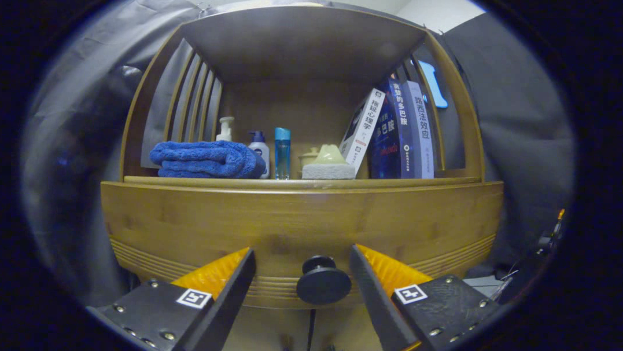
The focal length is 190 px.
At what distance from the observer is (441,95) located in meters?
0.67

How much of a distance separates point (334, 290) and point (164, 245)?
17.8 centimetres

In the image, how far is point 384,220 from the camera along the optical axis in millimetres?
169

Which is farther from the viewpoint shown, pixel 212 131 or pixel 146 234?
pixel 212 131

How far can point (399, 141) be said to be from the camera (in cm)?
36.8

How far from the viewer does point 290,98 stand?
1.831 feet

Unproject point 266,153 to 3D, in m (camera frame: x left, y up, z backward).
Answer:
(0.117, 0.067, -0.480)

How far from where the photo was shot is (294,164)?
0.54m

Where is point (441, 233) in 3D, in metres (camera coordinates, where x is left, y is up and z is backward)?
(-0.156, -0.077, -0.177)

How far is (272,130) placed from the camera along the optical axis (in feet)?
1.81

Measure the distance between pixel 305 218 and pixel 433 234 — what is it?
151 mm

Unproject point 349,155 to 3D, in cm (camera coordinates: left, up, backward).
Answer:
(-8.0, 4.8, -38.8)

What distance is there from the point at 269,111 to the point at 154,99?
484mm

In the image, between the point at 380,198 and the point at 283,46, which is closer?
the point at 380,198

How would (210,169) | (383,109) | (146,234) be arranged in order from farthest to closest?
(383,109)
(210,169)
(146,234)

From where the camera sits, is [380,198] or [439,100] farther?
[439,100]

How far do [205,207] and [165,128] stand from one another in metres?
0.25

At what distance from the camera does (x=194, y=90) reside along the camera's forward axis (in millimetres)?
345

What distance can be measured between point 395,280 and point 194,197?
0.590 feet

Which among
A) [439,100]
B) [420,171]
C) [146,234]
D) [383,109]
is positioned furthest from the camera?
[439,100]

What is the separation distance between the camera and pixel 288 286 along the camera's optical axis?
0.15 m

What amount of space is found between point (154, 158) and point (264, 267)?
0.25 meters

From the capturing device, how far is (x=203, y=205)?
15.3cm
